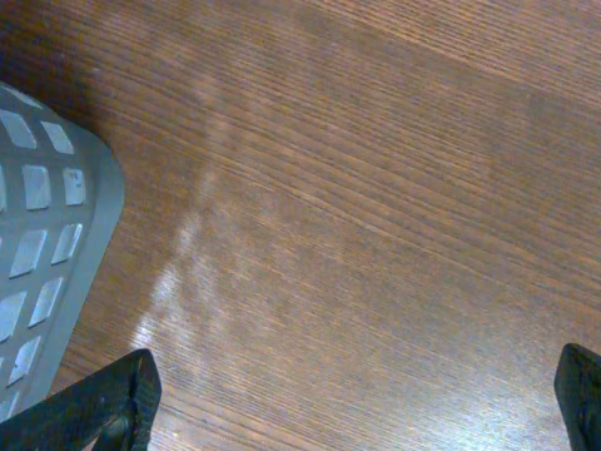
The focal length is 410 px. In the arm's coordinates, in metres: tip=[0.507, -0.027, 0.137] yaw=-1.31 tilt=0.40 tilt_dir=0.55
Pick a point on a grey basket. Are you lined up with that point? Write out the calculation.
Grey basket: at (40, 176)
Where the gripper would land: (387, 266)
Gap right in the image ~ -0.150 m
Gap up in the image ~ 0.048 m
Image right, in the arm's axes = (cos(yaw), sin(yaw)) = (cos(-1.31), sin(-1.31)) = (0.258, -0.966)
Image up, in the arm's axes = (-sin(yaw), cos(yaw)) = (0.966, 0.258)
Move = gap right * image right + gap up * image up = -0.150 * (0.258, -0.966) + 0.048 * (0.966, 0.258) = (0.008, 0.157) m
New position = tip + move = (0.507, -0.027) + (0.008, 0.157) = (0.515, 0.130) m
Distance to move = sqrt(0.008**2 + 0.157**2) = 0.157 m
Lined up (within 0.02 m)? 0.157 >= 0.02, so no
